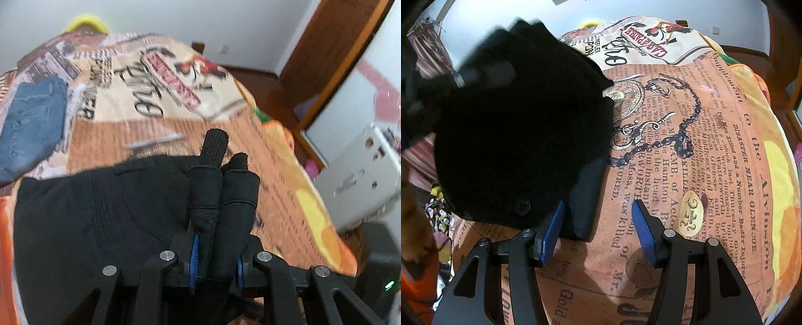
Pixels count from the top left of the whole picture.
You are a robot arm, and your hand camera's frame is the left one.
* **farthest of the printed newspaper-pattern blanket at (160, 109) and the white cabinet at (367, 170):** The white cabinet.
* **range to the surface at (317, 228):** 32.2 cm.
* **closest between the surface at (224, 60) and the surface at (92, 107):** The surface at (92, 107).
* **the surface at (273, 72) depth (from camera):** 209.2 cm.
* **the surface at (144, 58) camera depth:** 49.7 cm.
